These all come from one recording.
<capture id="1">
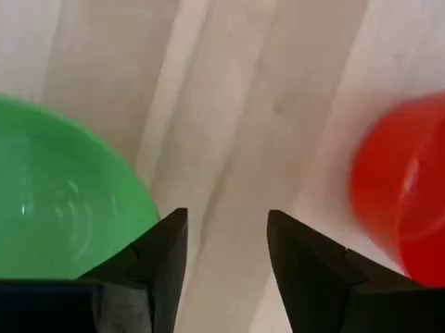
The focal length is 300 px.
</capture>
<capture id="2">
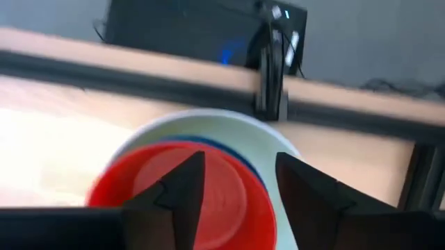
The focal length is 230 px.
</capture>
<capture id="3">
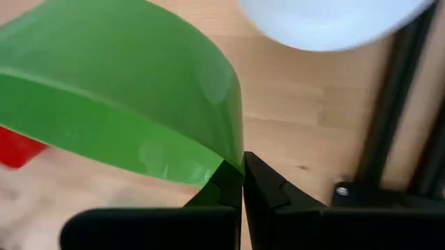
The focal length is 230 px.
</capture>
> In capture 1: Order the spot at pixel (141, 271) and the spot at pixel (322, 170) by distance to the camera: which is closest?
the spot at pixel (141, 271)
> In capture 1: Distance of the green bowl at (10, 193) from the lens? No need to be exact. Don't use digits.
fourteen centimetres
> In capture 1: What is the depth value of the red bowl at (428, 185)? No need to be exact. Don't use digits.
twenty-one centimetres
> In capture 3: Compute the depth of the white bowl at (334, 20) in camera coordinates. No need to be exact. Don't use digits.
twenty-one centimetres
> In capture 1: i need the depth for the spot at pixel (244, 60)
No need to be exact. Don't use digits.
sixteen centimetres
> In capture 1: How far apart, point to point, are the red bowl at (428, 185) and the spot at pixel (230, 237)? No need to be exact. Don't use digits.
fourteen centimetres
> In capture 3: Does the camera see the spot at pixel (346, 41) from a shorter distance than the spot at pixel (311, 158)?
yes
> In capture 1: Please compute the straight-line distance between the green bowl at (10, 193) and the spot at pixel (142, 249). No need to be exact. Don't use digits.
eleven centimetres
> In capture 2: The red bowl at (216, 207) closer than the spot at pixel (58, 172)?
yes
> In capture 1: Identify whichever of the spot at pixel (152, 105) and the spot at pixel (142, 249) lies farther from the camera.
the spot at pixel (152, 105)
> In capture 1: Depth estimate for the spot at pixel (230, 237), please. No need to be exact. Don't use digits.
seventeen centimetres
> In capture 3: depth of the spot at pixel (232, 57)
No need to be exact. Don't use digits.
twenty-five centimetres
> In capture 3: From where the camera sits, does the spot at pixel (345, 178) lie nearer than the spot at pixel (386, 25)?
no
